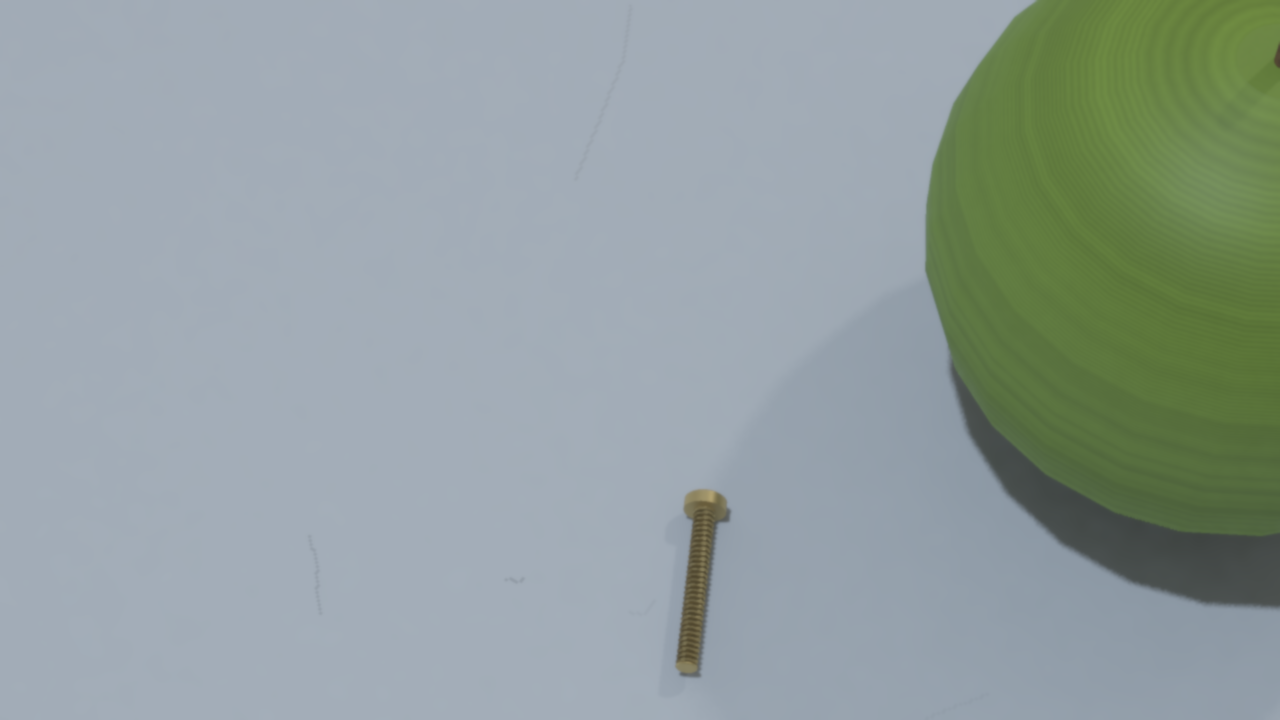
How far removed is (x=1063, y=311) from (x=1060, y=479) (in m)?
0.031

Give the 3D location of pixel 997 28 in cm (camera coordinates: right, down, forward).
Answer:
(5.3, -4.9, 41.8)

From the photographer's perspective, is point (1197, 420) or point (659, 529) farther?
point (659, 529)

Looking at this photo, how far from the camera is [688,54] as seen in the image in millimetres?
415

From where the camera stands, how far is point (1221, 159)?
0.321m

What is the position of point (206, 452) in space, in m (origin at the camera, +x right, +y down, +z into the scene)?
(-0.059, 0.012, 0.380)

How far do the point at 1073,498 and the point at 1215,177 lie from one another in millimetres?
69

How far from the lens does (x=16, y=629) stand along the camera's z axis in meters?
0.366

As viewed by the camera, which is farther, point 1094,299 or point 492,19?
point 492,19

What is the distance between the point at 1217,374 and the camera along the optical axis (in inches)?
12.73

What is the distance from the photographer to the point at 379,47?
1.364ft

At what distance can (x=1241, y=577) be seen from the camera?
14.57 inches

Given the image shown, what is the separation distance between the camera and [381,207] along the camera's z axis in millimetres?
401

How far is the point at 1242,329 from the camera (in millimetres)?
321

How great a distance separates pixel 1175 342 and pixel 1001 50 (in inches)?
1.85

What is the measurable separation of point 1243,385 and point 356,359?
0.413 ft
